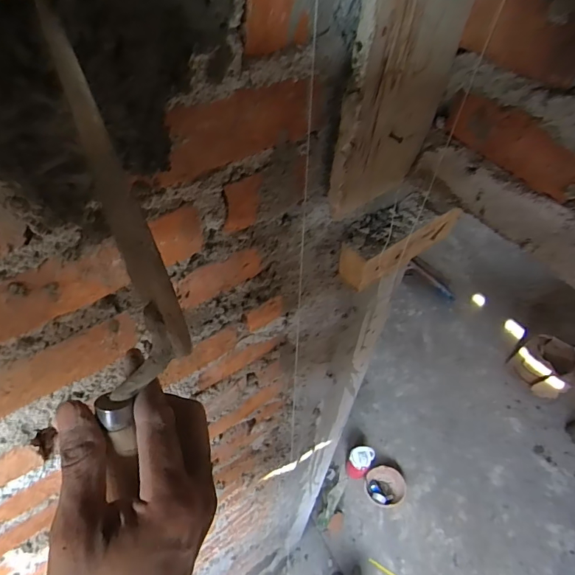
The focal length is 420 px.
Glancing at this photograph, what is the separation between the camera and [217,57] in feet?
0.84

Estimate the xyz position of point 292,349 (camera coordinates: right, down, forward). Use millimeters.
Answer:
(7, 91, 611)

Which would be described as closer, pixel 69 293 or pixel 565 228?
pixel 69 293

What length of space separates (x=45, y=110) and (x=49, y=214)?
0.07 m

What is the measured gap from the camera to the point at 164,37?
22.9 centimetres

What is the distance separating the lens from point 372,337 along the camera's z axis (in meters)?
0.83

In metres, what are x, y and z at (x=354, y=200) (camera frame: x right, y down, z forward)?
(0.066, -0.087, 0.415)

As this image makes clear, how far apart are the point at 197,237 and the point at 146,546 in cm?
22.8

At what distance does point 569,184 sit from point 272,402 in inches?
21.05

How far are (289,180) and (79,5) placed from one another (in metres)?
0.21

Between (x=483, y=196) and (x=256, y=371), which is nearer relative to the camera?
(x=483, y=196)

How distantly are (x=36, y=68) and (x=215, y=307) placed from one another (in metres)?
0.29

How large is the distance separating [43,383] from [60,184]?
7.66 inches

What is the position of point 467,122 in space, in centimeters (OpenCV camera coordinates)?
(16.7, -15.3, 38.7)

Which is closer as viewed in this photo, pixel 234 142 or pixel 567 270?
pixel 234 142

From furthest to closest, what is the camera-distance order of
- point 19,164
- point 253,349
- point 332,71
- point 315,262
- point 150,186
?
point 253,349
point 315,262
point 332,71
point 150,186
point 19,164

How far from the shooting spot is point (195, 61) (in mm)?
251

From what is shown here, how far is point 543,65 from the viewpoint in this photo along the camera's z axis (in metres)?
0.32

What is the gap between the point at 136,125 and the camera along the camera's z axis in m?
0.24

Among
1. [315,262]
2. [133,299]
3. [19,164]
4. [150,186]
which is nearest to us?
[19,164]

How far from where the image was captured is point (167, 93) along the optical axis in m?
0.25

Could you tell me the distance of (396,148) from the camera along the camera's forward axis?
407 mm

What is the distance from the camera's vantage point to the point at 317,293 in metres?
0.56
